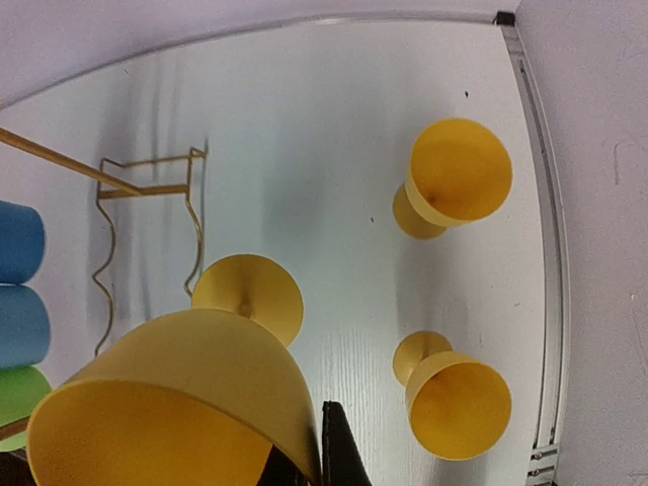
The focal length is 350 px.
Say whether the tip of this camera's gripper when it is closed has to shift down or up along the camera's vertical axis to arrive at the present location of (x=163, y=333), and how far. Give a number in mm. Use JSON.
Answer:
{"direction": "up", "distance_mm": 29}

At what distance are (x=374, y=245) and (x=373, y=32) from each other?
310 millimetres

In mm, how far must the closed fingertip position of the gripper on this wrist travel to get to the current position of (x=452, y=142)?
251

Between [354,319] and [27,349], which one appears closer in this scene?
[27,349]

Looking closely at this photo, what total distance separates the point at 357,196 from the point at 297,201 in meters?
0.07

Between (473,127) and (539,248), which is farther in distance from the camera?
(539,248)

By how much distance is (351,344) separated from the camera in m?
0.40

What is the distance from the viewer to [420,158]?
0.28m

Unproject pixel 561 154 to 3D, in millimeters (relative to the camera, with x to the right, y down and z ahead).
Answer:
(331, -121, 382)

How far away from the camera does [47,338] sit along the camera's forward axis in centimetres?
25.6

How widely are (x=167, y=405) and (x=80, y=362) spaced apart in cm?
47.8

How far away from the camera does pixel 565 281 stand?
0.39 meters

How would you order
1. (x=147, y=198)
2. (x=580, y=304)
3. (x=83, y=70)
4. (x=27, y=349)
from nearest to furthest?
(x=27, y=349)
(x=580, y=304)
(x=147, y=198)
(x=83, y=70)

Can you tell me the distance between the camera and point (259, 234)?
427 mm

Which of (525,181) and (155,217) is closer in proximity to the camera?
(525,181)

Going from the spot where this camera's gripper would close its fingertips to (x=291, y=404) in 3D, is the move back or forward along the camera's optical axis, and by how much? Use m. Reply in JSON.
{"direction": "back", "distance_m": 0.017}

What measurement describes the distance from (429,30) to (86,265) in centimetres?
62.6

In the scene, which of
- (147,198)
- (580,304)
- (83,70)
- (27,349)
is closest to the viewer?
(27,349)

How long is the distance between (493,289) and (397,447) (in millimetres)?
232

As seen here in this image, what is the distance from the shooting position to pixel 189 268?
433 millimetres

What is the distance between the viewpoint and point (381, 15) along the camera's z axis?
443 millimetres

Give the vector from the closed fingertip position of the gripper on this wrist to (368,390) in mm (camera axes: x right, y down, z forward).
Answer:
(62, 125, 300)

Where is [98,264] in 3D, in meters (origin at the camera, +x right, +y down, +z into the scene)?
(-0.327, 0.032, 0.451)

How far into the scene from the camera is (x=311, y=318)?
1.343 ft

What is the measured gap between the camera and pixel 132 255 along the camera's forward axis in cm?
44.5

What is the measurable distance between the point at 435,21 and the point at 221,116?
0.35 m

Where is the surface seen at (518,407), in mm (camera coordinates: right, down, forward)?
(263, 214, 368)
